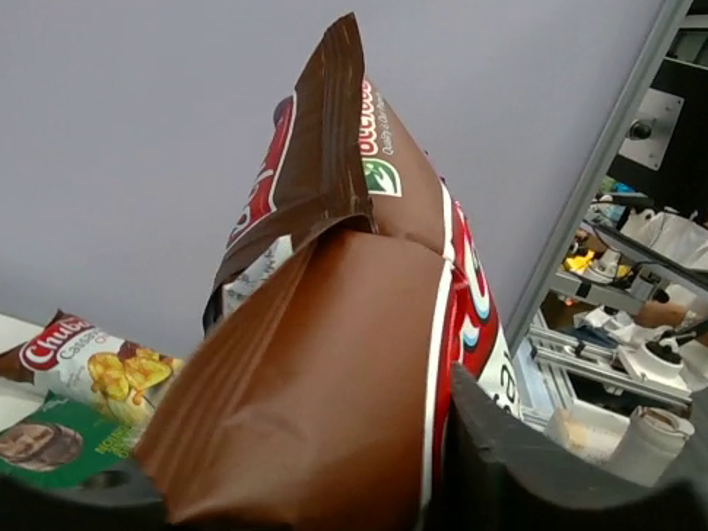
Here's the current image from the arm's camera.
nearest pick (the surface at column 127, row 267, the surface at column 390, row 524) ... surface at column 390, row 524
estimated depth of the surface at column 545, row 209 (mm) ... 868
depth reading for the brown-white Chuba bag near column 339, row 362 (mm) ... 96
lens-to-surface at column 78, row 200 distance (mm) ... 941
